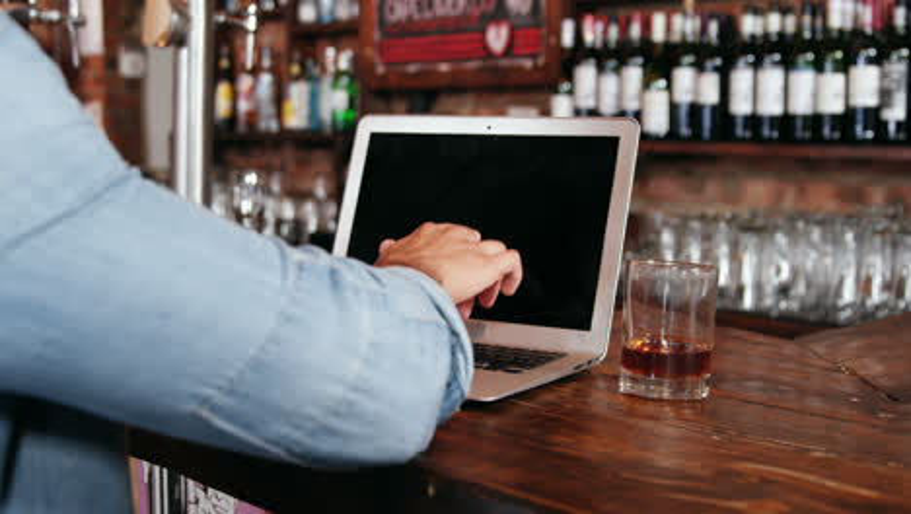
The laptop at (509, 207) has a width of 0.3 m.
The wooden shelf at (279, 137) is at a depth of 3.7 m.
